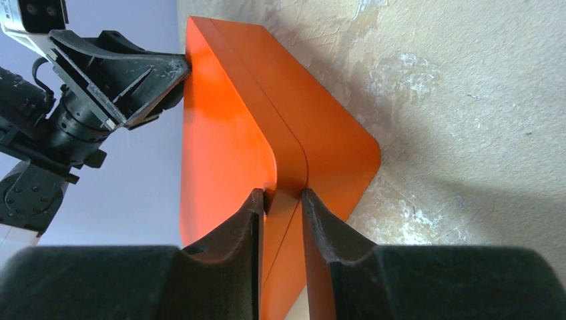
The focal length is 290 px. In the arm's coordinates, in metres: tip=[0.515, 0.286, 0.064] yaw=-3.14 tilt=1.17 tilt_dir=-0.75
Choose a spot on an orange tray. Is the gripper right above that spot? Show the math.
Orange tray: pixel (273, 138)
Where the gripper would land: (361, 180)
Gap right in the image ≈ -0.002 m
Gap up in the image ≈ 0.029 m
Image right, in the arm's axes = (cos(yaw), sin(yaw)) = (cos(-3.14), sin(-3.14)) = (-1.000, -0.002)
Image up, in the arm's axes = (-sin(yaw), cos(yaw)) = (0.002, -1.000)
Move = gap right * image right + gap up * image up = -0.002 * (-1.000, -0.002) + 0.029 * (0.002, -1.000) = (0.002, -0.029) m
Target = tip + move = (0.515, 0.286) + (0.002, -0.029) = (0.517, 0.257) m
Length of the move = sqrt(0.002^2 + (-0.029)^2) = 0.029 m
Lined up (within 0.02 m)? 0.029 >= 0.02, so no
